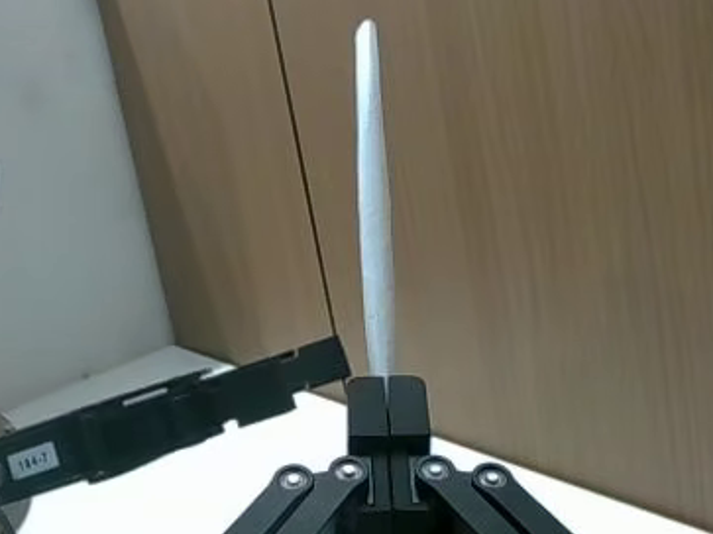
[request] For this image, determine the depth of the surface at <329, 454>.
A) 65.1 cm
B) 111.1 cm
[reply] A) 65.1 cm
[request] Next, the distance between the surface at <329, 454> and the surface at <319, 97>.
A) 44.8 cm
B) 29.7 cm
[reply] B) 29.7 cm
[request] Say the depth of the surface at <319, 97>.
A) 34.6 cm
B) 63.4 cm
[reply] B) 63.4 cm
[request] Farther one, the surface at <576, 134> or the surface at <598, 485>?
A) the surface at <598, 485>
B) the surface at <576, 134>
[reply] A) the surface at <598, 485>
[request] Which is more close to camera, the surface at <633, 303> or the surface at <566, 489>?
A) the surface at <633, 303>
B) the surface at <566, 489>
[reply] A) the surface at <633, 303>
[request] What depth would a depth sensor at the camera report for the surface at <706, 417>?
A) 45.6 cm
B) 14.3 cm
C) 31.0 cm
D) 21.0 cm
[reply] A) 45.6 cm
